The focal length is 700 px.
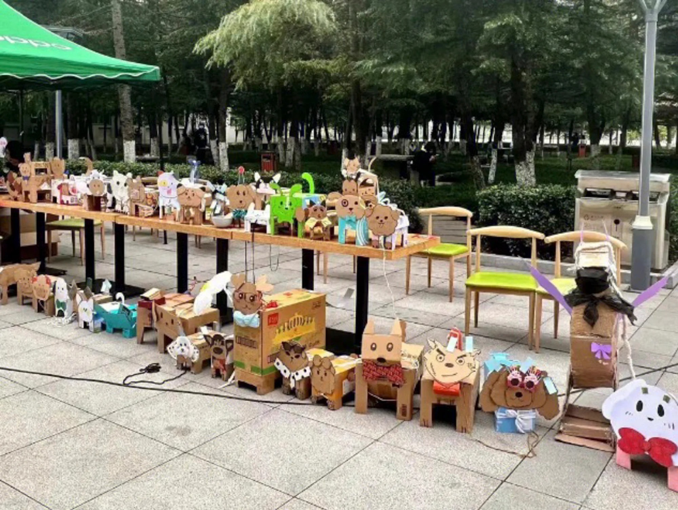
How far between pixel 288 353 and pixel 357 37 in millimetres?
10862

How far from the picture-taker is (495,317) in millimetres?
6578

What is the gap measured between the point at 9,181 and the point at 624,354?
6.34 metres

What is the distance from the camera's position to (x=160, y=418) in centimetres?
415

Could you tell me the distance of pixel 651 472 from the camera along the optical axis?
139 inches

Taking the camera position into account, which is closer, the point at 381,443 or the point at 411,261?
the point at 381,443

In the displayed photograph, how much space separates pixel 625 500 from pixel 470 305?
292 cm

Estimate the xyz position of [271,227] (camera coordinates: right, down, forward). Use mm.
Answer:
(-500, -203, 5184)

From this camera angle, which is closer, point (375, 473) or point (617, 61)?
point (375, 473)

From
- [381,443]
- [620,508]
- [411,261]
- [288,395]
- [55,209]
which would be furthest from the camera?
[411,261]

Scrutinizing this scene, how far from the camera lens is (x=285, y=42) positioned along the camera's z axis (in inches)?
536

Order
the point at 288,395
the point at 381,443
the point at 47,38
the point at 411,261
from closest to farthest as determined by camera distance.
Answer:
the point at 381,443
the point at 288,395
the point at 47,38
the point at 411,261

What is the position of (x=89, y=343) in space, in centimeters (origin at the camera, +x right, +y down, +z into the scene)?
(-201, 71, 562)

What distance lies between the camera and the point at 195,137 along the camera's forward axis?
30.8m

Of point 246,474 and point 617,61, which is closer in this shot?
point 246,474

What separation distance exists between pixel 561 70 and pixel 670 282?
7694mm

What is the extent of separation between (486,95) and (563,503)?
18.1 metres

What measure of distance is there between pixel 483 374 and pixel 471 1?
26.5 feet

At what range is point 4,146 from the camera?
9500 millimetres

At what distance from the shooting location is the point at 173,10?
70.0ft

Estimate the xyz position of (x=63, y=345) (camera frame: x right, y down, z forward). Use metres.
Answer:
(-2.19, 0.72, 5.56)

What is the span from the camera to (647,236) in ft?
25.3

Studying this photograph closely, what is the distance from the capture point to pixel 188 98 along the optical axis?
25.5 m
